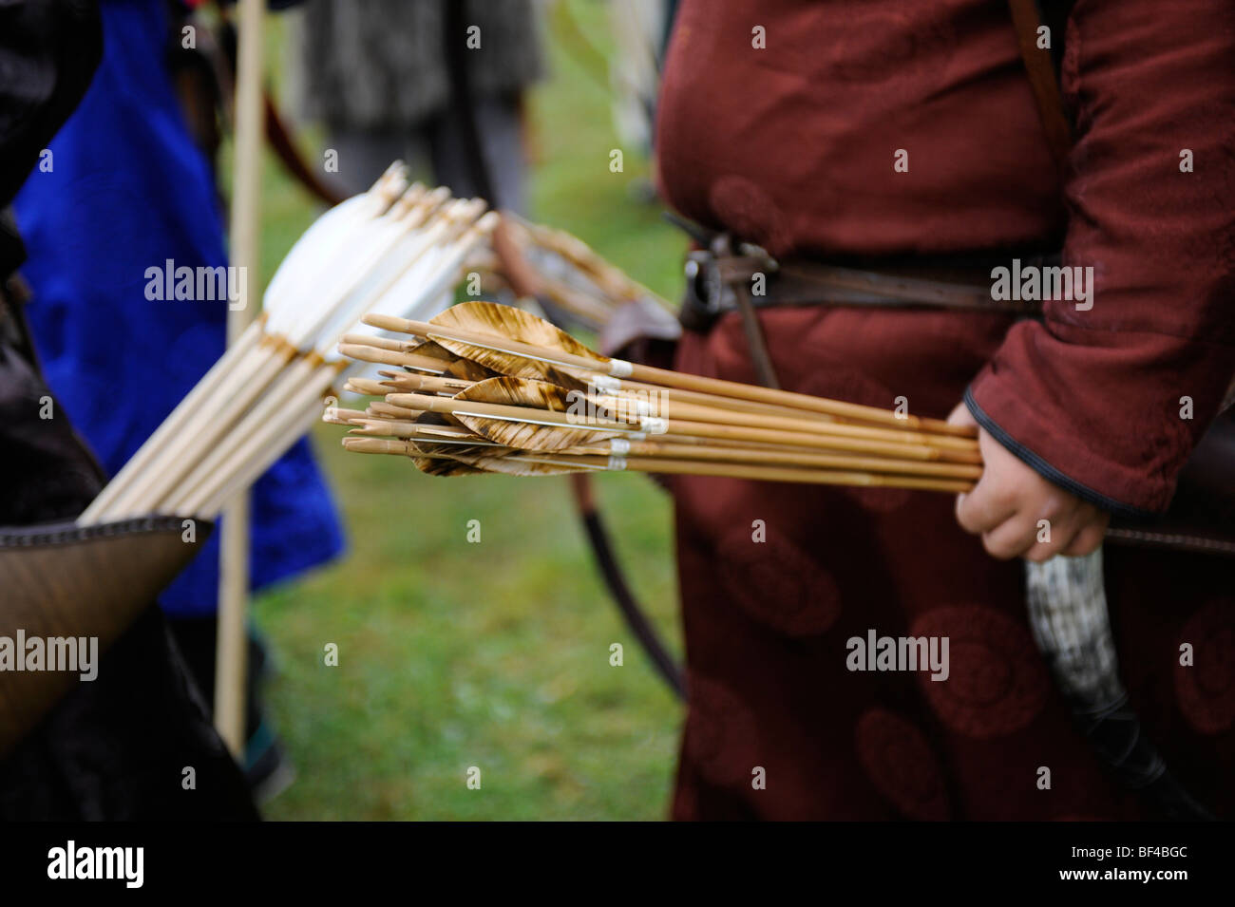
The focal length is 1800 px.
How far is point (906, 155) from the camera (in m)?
1.175
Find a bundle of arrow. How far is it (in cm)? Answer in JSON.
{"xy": [617, 411], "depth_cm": 107.5}
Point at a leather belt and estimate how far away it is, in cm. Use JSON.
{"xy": [840, 281], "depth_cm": 123.9}
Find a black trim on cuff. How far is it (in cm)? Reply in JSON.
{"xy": [1046, 466], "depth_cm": 110.6}
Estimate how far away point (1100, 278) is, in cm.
109.7
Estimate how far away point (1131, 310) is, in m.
1.087
